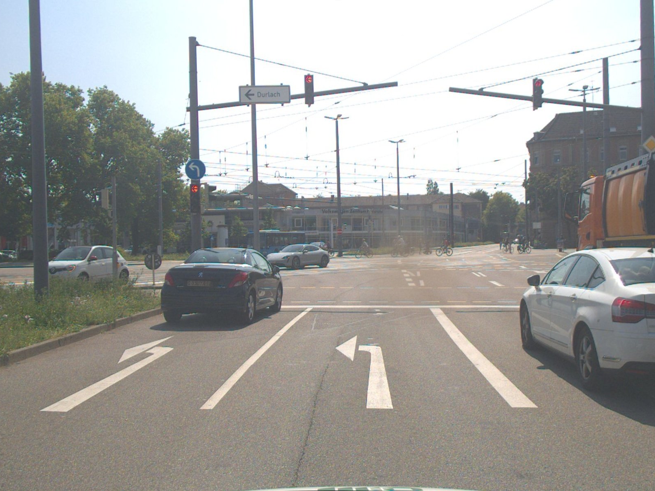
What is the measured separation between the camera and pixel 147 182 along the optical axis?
263 ft

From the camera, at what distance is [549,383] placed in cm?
725

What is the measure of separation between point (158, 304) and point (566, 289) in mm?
9376

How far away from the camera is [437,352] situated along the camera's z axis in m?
9.47

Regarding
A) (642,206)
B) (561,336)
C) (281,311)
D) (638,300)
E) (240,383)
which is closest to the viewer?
(638,300)

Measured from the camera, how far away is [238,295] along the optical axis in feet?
39.7

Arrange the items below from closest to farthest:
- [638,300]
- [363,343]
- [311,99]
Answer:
[638,300], [363,343], [311,99]

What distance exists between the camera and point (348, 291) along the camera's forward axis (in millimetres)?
21387

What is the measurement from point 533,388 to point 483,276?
925 inches

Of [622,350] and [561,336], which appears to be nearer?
[622,350]

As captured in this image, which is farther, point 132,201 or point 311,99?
point 132,201

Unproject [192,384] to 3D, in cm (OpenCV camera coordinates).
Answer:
(-148, 145, 727)

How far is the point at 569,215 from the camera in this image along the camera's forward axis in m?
16.4

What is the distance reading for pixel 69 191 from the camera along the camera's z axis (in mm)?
72837

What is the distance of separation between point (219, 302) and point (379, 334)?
9.92 feet

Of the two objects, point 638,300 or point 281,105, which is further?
point 281,105

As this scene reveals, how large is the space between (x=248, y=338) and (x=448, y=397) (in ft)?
15.6

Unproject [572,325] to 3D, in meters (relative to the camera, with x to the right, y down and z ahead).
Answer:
(2.81, 0.88, 7.53)

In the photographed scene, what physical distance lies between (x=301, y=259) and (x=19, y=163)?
46479 millimetres

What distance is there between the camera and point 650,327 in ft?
20.3

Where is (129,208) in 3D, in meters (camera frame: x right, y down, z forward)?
(-23.34, -4.11, 78.30)

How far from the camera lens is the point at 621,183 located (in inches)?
534

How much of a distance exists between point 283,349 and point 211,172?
36.1 ft
